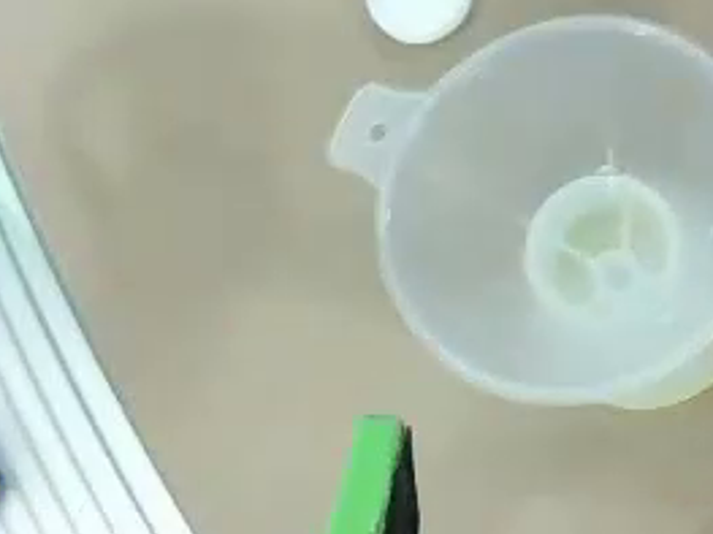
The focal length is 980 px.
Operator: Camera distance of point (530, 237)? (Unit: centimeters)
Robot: 28.7 cm
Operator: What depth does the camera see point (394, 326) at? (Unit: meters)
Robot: 0.473 m
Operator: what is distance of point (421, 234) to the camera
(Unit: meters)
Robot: 0.257 m
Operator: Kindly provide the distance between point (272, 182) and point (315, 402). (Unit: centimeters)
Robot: 11.4 cm
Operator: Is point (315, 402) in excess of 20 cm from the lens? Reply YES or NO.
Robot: YES
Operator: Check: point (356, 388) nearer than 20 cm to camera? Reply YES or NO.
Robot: NO
